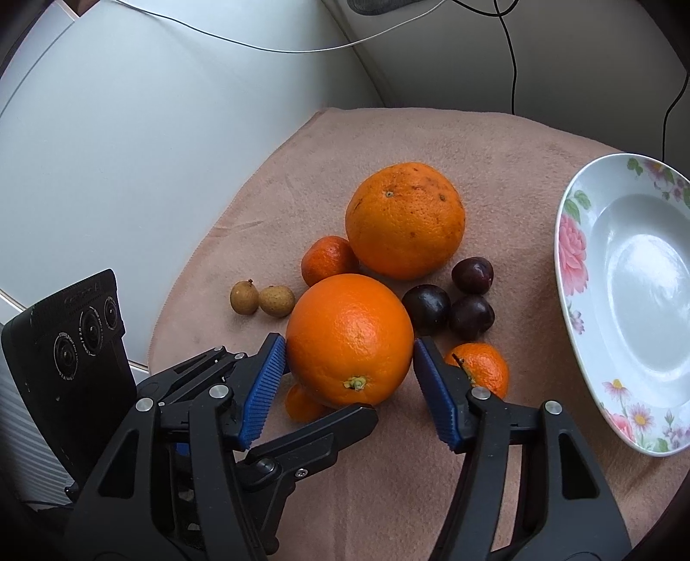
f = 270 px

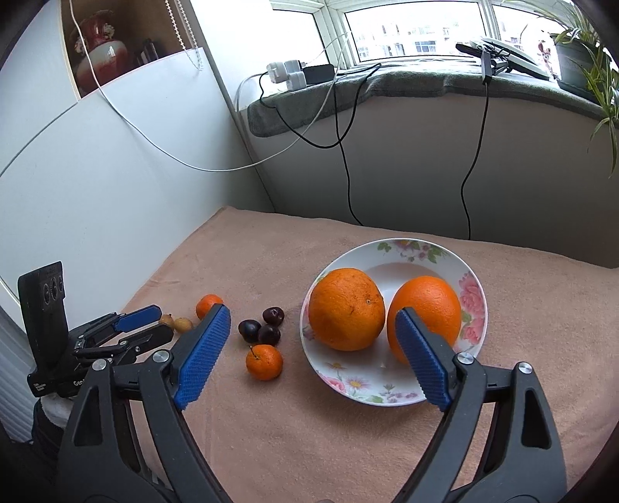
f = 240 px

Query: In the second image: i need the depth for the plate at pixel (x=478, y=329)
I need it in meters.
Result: 0.158
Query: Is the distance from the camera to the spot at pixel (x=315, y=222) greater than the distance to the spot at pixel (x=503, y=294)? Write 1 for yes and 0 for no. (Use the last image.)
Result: 1
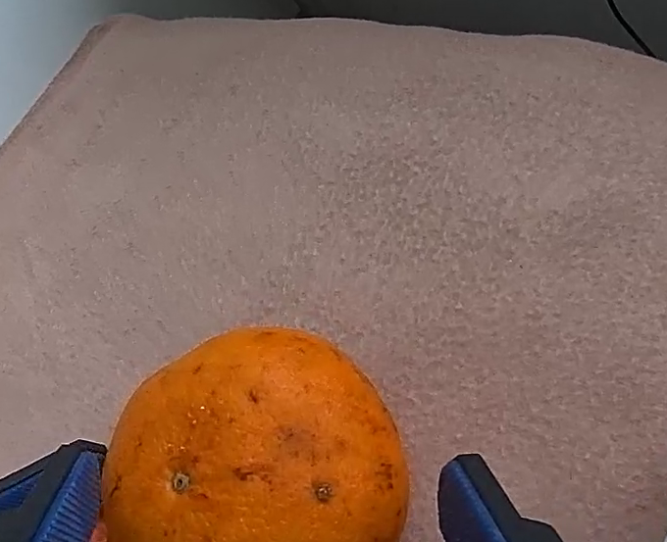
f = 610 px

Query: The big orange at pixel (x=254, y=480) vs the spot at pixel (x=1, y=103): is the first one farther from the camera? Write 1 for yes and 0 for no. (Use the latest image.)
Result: 0
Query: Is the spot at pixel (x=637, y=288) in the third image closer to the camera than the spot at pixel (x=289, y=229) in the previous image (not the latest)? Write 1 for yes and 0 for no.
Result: 1
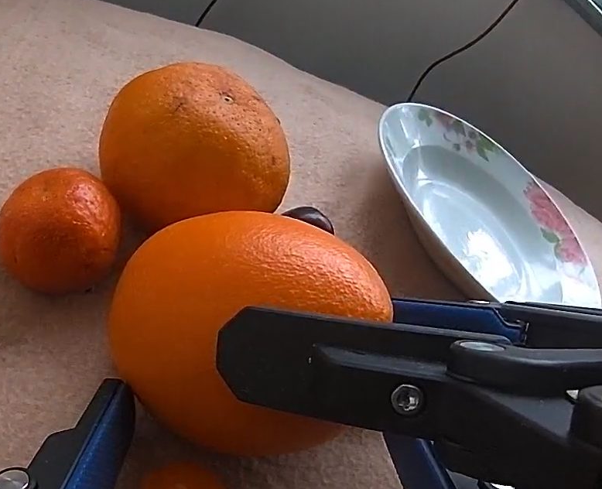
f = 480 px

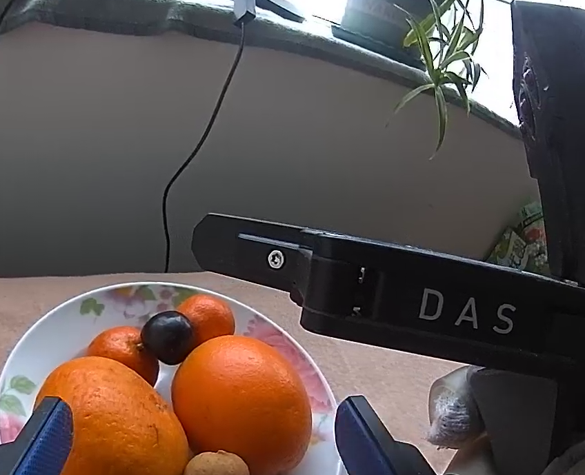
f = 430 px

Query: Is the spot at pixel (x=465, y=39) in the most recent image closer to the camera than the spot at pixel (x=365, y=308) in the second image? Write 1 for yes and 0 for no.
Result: 0
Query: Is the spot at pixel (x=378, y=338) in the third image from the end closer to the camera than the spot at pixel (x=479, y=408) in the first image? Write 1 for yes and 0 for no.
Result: 0
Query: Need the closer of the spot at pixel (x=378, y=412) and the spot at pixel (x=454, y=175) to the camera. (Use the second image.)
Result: spot at pixel (x=378, y=412)
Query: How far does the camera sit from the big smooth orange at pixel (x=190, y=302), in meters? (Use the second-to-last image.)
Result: 0.101
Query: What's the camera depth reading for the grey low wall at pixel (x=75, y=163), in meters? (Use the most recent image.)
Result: 0.358
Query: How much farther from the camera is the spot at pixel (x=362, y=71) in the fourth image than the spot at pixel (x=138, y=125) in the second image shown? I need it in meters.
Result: 0.159
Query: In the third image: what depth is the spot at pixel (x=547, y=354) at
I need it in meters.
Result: 0.144
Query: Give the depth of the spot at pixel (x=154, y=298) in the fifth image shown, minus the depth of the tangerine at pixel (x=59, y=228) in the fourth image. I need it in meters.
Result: 0.127
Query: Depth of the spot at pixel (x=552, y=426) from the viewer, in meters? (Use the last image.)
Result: 0.085
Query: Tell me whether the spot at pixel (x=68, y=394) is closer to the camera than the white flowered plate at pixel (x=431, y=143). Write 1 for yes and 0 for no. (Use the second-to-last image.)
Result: 1
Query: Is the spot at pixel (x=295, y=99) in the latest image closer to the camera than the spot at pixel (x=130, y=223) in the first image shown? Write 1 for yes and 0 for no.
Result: 0
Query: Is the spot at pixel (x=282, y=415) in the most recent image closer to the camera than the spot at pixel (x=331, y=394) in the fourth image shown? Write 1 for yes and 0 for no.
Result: 0
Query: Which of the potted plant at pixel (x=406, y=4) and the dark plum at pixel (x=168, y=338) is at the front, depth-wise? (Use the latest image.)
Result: dark plum
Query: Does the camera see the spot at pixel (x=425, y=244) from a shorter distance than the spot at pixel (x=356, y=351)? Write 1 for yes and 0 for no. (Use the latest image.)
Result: 0
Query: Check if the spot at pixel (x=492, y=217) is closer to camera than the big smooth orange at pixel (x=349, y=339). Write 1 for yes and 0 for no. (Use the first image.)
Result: 0
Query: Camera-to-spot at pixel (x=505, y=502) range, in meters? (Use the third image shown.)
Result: 0.097
